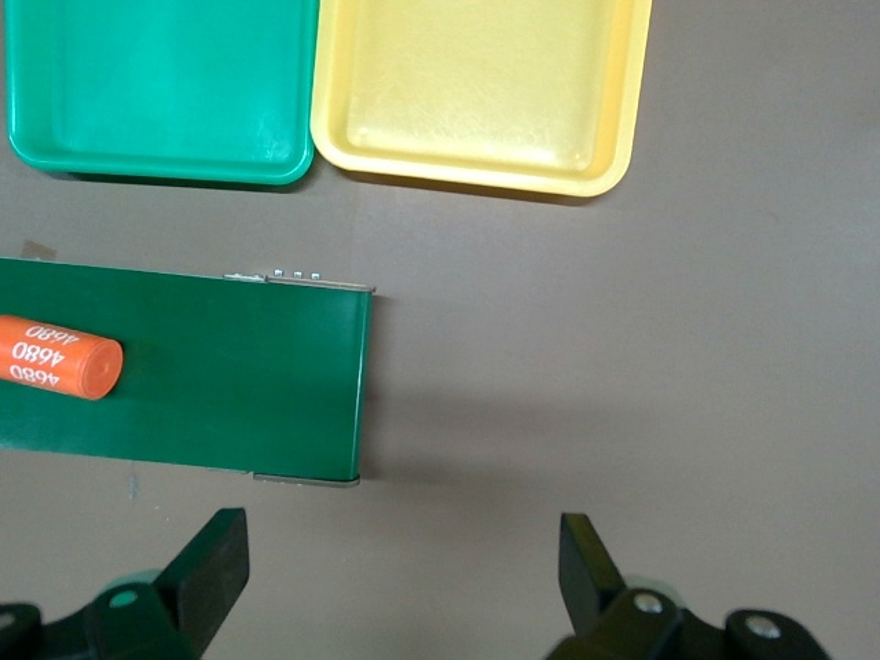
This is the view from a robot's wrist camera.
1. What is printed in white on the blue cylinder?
The cylinder is orange; it says 4680.
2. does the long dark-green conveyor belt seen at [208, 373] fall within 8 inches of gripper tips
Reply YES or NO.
NO
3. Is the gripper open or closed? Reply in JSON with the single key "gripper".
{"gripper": "open"}
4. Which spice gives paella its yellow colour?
Saffron
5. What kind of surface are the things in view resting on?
They are on a plain, flat, greyish-brown surface.
